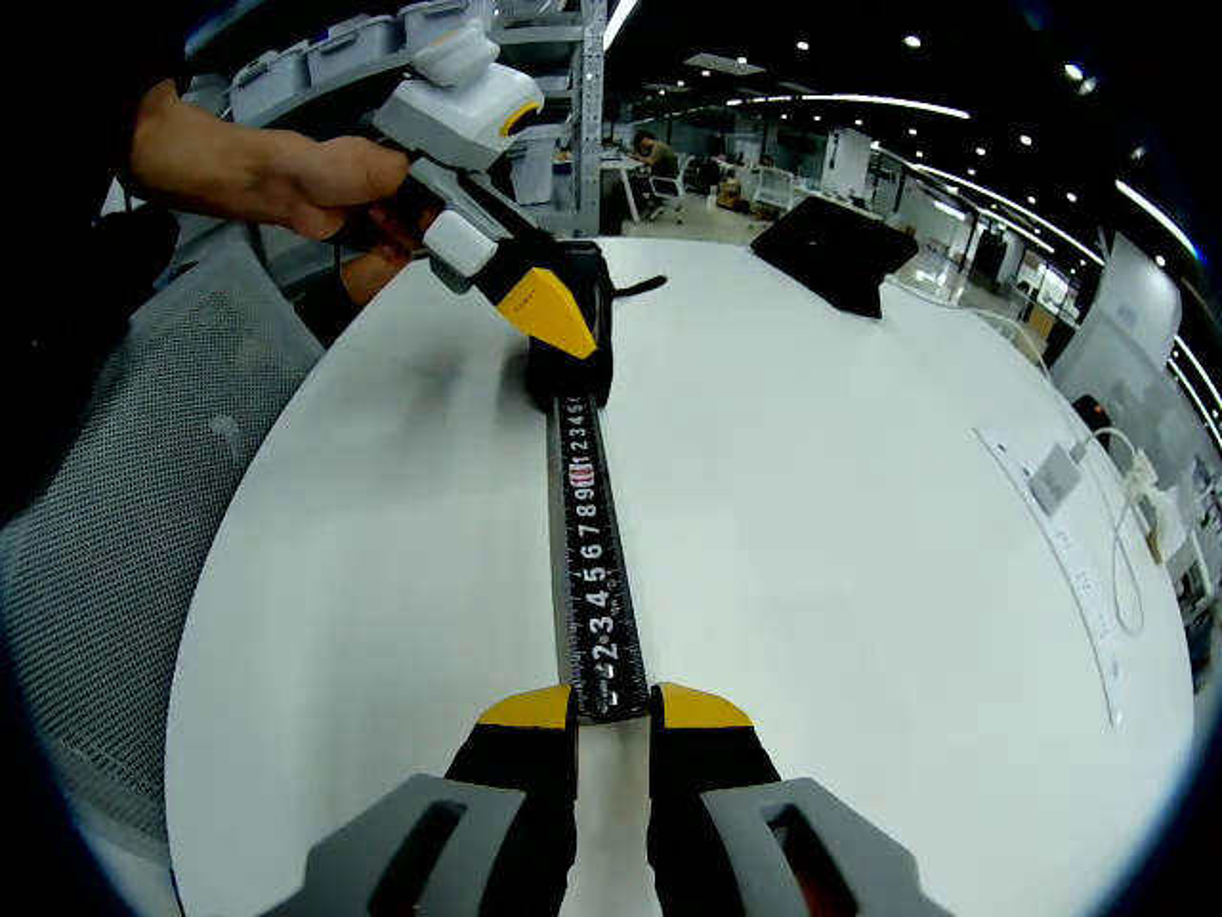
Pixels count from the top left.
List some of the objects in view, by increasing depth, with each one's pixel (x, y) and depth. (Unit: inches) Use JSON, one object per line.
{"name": "gray plastic storage bin", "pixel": [531, 155], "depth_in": 31.3}
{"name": "white office chair", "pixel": [671, 191], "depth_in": 130.3}
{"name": "white office chair", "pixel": [774, 188], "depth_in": 144.3}
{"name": "cardboard box", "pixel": [728, 195], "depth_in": 162.9}

